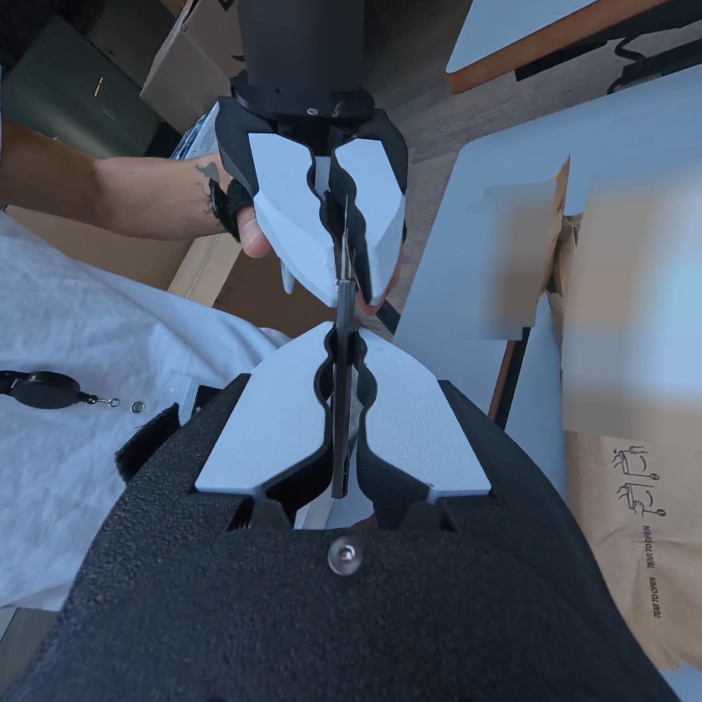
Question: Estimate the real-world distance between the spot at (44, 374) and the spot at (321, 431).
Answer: Approximately 226 mm.

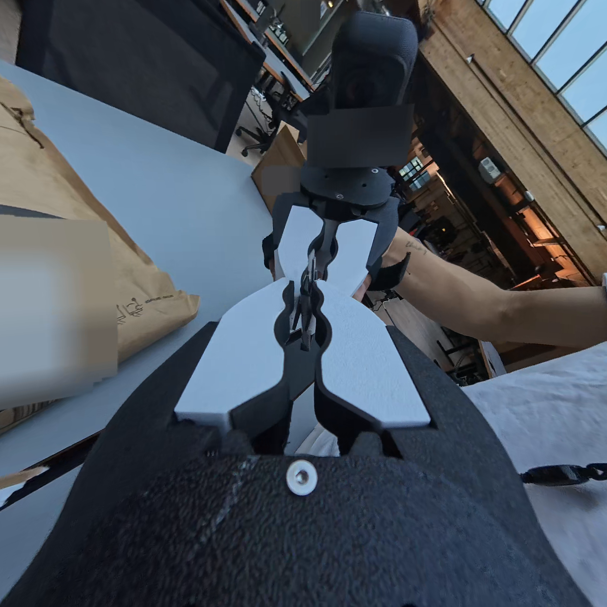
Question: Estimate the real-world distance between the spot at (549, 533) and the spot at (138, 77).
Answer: Approximately 928 mm.

